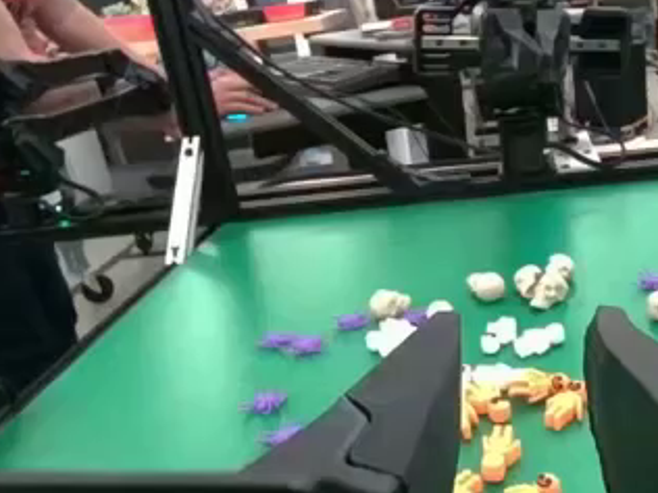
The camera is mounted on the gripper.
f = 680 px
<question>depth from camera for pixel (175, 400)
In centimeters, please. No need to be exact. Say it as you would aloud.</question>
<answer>fifty-two centimetres</answer>
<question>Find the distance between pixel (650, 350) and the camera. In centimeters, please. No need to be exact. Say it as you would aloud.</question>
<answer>eight centimetres</answer>
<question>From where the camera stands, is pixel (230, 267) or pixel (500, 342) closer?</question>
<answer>pixel (500, 342)</answer>
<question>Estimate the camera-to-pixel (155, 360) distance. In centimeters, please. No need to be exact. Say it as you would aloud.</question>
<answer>fifty-nine centimetres</answer>
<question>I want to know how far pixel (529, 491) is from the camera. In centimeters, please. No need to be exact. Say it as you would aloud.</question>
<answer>thirty-three centimetres</answer>
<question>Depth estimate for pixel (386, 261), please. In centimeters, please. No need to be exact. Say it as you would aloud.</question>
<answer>sixty-seven centimetres</answer>
